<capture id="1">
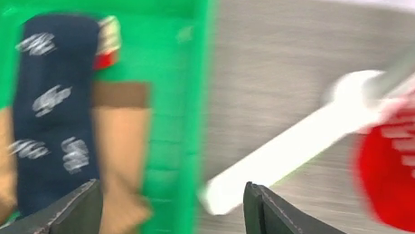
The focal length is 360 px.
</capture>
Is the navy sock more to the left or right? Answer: Left
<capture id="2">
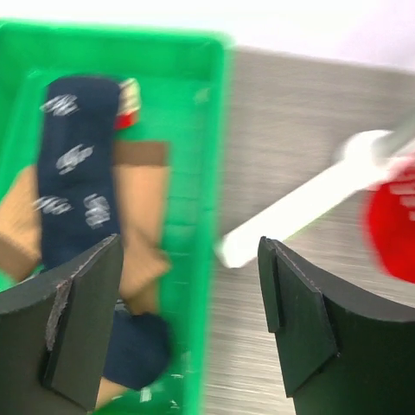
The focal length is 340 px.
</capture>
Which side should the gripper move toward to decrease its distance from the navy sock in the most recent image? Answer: Left
